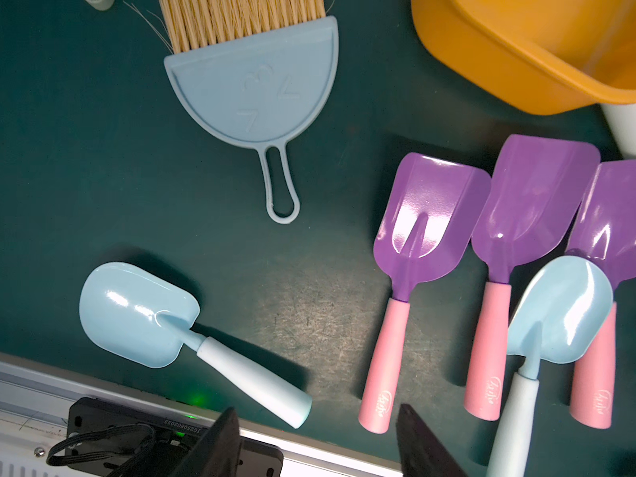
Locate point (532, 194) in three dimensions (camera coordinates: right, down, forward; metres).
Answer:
(0.152, -0.029, 0.191)

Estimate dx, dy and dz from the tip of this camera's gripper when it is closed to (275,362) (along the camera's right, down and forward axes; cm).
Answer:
(-3.9, 5.0, 14.3)

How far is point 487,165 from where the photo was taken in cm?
20.6

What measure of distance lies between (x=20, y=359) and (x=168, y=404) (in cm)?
13.8

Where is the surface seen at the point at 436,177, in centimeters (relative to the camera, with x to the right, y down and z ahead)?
(8.2, -3.8, 18.6)

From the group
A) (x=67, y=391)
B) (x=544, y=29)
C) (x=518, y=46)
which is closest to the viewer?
(x=518, y=46)

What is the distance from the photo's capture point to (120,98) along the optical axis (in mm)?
202

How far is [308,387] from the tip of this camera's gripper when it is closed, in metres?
0.163

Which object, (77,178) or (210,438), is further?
(77,178)

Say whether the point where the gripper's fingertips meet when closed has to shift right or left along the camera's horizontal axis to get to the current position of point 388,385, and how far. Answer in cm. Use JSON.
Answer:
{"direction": "right", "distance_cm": 5.8}

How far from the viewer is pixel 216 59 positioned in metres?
0.191

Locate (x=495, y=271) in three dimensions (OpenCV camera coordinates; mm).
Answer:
(140, 25, 209)

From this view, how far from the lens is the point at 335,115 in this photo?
202 mm

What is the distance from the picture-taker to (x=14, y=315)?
0.231 metres

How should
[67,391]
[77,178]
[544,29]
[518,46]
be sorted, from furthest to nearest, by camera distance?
[67,391] → [77,178] → [544,29] → [518,46]

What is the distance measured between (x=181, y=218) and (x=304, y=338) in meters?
0.139

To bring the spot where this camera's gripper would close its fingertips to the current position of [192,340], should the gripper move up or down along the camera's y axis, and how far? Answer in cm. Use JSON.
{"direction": "down", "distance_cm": 2.5}

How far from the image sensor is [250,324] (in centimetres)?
22.9

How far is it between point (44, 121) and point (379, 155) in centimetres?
25.3

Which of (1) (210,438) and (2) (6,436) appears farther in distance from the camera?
(2) (6,436)

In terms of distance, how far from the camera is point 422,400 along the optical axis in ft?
0.782

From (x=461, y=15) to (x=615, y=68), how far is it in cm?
12.6

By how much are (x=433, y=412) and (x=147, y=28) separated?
369mm

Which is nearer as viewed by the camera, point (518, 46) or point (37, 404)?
point (518, 46)

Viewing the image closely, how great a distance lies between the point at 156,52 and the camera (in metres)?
0.196

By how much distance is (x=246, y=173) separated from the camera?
20.9 centimetres

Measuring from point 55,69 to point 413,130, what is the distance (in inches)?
10.38
